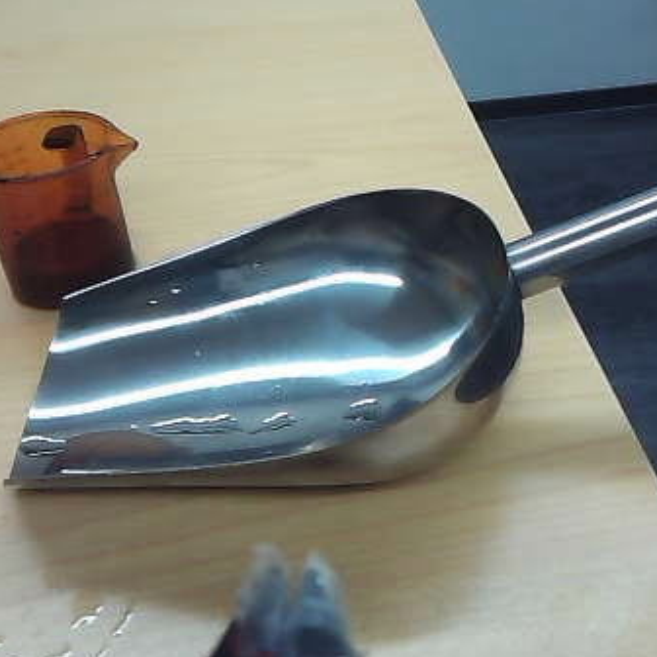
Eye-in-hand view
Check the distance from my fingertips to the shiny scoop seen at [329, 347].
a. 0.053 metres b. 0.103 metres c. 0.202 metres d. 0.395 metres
c
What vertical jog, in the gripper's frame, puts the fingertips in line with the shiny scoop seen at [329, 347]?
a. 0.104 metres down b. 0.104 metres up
a
